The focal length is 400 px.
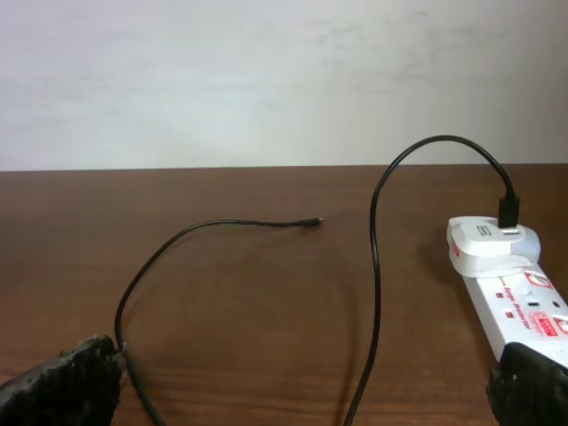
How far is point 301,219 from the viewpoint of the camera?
0.487 meters

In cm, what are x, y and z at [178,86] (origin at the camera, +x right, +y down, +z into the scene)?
(-15.2, -18.5, 58.7)

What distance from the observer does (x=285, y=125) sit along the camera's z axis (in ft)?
1.964

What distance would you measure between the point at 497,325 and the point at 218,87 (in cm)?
47.4

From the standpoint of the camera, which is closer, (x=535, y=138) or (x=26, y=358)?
(x=26, y=358)

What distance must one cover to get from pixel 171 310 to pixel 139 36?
39.9 centimetres

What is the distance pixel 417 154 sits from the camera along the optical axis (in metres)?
0.599

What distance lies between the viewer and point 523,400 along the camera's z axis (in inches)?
3.17

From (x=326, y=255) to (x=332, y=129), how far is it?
24.7cm

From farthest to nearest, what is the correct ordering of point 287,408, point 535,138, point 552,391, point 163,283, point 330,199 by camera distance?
1. point 535,138
2. point 330,199
3. point 163,283
4. point 287,408
5. point 552,391

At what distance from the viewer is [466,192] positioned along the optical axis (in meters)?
0.518

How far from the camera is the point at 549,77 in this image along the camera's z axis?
0.523 m

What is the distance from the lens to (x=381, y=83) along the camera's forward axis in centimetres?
55.4

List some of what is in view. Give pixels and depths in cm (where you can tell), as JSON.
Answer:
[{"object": "cable", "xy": [375, 259]}, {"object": "pale wall", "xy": [265, 68], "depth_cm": 56.2}]

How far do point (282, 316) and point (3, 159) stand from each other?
0.595 meters

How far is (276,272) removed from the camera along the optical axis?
15.68 inches

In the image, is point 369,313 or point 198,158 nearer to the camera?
point 369,313

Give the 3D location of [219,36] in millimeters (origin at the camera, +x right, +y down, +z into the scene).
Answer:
(-88, -243, 548)
